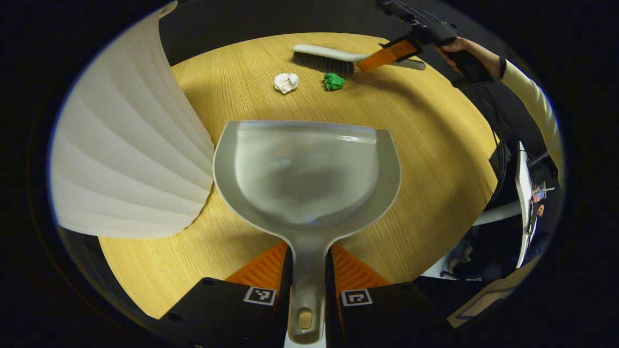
[INFO] the grey dustpan at (307, 173) camera depth (mm): 170
[INFO] depth of the wooden desktop at (425, 140) (mm): 194
[INFO] the surface at (338, 72) camera distance (mm): 227
[INFO] the surface at (342, 176) camera range (mm): 170
[INFO] nearer of the surface at (245, 217) and the surface at (300, 282): surface at (300, 282)
[INFO] nearer the camera, the surface at (347, 116) or the surface at (387, 139): surface at (387, 139)
[INFO] estimated depth of the surface at (358, 167) (mm): 172
